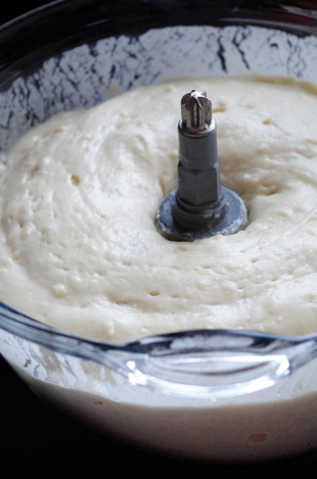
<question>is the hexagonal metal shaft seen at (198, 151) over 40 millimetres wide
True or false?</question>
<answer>false</answer>
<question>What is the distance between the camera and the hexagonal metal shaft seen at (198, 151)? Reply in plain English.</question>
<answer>Looking through the camera, the hexagonal metal shaft seen at (198, 151) is about 36.1 centimetres away.</answer>
